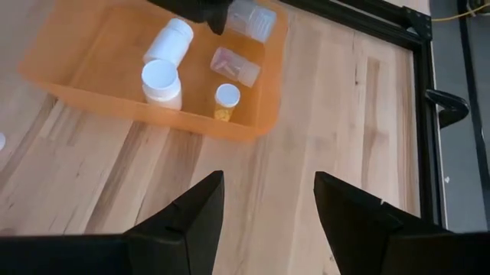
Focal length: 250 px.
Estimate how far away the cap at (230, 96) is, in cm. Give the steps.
True size: about 2.7 cm
Edge pixels: (216, 90), (238, 100)
Size in pixels = sqrt((238 - 216)^2 + (100 - 90)^2) = 24 px
Depth = focal length * true size / size in pixels = 250 * 2.7 / 24 = 28.1 cm
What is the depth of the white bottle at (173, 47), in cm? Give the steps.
True size: about 3.8 cm
Edge pixels: (156, 36), (184, 54)
Size in pixels = sqrt((184 - 156)^2 + (54 - 36)^2) = 33 px
Depth = focal length * true size / size in pixels = 250 * 3.8 / 33 = 28.8 cm
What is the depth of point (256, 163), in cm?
31.8
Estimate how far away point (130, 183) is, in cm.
27.7
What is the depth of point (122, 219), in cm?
26.4
